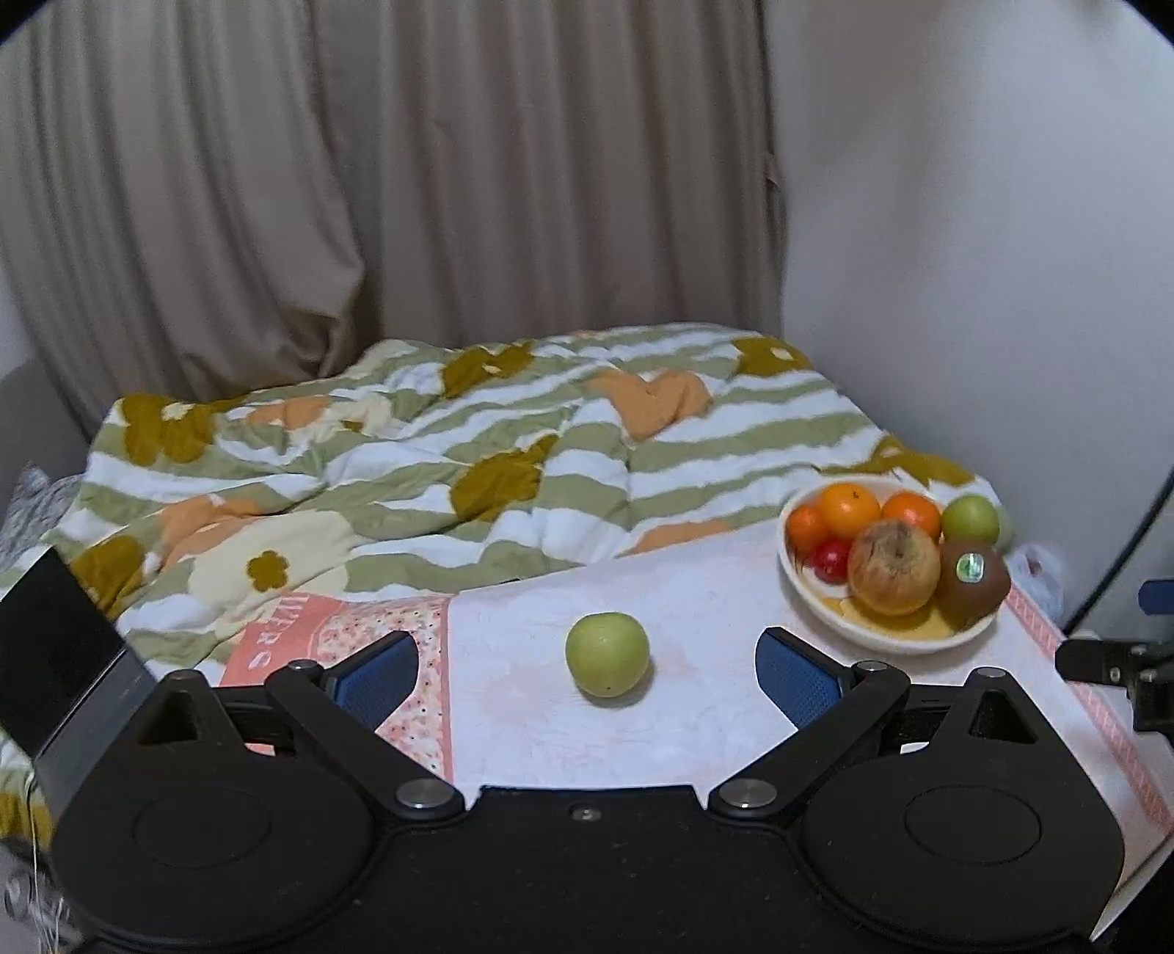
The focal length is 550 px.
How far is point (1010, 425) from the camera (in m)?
0.738
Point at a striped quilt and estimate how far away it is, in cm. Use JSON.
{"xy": [441, 469], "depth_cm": 87.8}
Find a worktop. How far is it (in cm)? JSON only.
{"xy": [734, 705], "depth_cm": 33.4}
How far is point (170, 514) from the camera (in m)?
0.770
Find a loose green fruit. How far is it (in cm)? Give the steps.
Position in the image: (607, 654)
Opposite edges: (567, 665), (650, 651)
Span in the image = sqrt((650 - 567)^2 + (665 - 651)^2) = 84 px
Real span: about 5.3 cm
Distance = focal length * real span / span in the image = 550 * 5.3 / 84 = 34.7 cm
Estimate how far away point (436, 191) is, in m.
1.164
